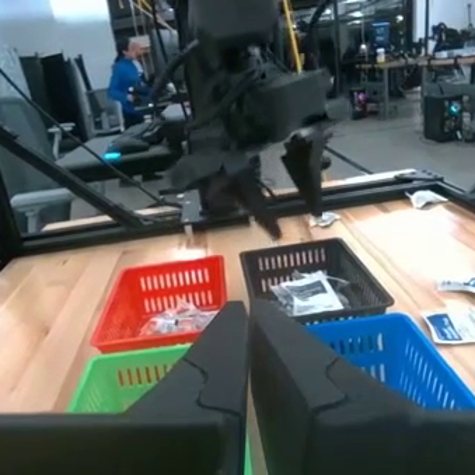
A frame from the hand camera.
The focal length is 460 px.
<question>left or right of the jaws: the black tray at (x=271, y=265)
Reply in plain English.</question>
<answer>Pretty sure it's right.</answer>
<question>Relative to the gripper, how far over to the left or right is the green tray at (x=124, y=373)? Reply in plain English.</question>
<answer>For the green tray at (x=124, y=373): 7.3 cm left.</answer>
<question>Up or down relative to the camera picture to get the arm pointing at the green tray at (x=124, y=373)? Reply in plain English.</question>
<answer>Down, in its own frame.</answer>
<question>Tell me how much farther the gripper must advance to line up with the green tray at (x=124, y=373). Reply in plain English.</question>
<answer>Still 18.7 cm.</answer>
<question>Can you tell how far the blue tray at (x=383, y=343) is from the camera? Reply in plain English.</question>
<answer>33.1 cm, roughly.</answer>
<question>Sideways distance, fingertips to the blue tray at (x=383, y=343)? Reply in plain English.</question>
<answer>I'd say 11.8 cm right.</answer>
<question>Question for the scene: gripper goes 80 cm ahead in its facing direction — is the black tray at (x=271, y=265) still beyond it?</question>
<answer>No</answer>
